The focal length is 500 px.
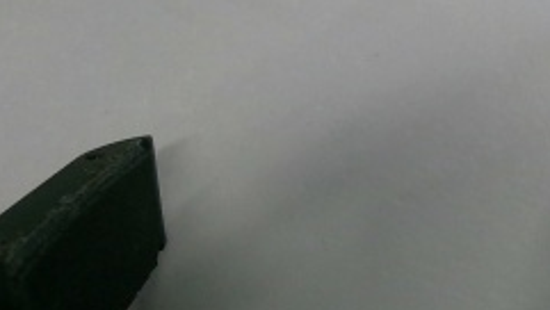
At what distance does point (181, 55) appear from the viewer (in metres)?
0.12

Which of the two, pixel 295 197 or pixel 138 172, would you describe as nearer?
pixel 138 172

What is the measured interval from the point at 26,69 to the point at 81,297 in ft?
0.25

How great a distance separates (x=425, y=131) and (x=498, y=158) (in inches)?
0.65

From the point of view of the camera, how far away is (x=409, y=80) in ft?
0.36

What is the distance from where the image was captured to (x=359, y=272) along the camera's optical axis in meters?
0.10

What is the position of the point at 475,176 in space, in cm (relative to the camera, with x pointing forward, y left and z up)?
(10.0, -4.2, -0.5)

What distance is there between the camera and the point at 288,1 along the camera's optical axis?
0.12 metres

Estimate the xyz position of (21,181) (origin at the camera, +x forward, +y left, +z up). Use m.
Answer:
(0.115, 0.053, -0.005)

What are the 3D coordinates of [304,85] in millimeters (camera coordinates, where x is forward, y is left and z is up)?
(114, -7, 16)

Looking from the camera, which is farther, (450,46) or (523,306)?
(450,46)

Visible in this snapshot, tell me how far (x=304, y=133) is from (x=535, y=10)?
6.5cm

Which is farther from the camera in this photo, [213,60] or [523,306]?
[213,60]

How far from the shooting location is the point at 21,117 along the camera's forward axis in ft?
0.40

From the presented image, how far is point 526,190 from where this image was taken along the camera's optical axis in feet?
0.32

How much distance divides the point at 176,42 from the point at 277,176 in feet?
0.14

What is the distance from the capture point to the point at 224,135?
11.2 cm

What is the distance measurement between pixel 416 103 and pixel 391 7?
28 millimetres

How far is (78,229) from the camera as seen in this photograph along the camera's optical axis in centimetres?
7.0

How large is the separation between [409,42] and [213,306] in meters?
0.07

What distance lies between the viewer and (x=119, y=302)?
0.08m
